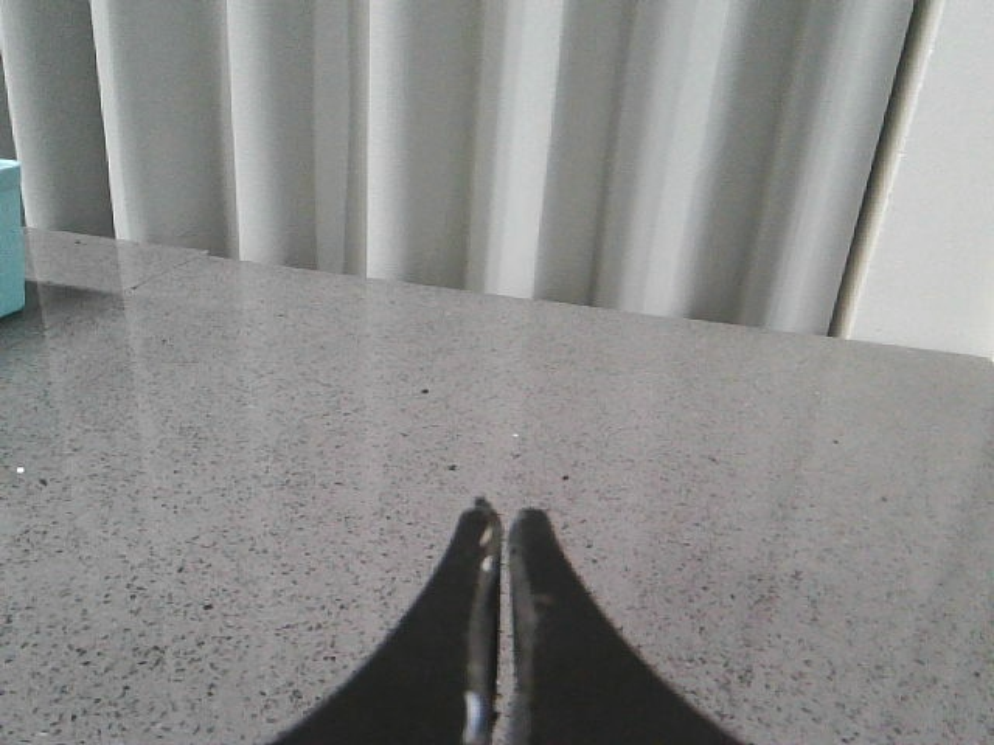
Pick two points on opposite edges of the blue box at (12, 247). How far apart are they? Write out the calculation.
Actual size: about 10.2 cm
Endpoints: (12, 162), (12, 312)
Size in pixels = 312 - 162 = 150 px
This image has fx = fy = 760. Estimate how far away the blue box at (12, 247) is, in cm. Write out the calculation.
Depth = focal length * actual size / size in pixels = 760 * 10.2 / 150 = 51.7 cm
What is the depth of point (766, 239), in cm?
64.5
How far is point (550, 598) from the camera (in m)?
0.09
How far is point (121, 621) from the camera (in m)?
0.28
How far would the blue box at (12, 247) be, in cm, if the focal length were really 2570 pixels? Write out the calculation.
Depth = focal length * actual size / size in pixels = 2570 * 10.2 / 150 = 174.8 cm
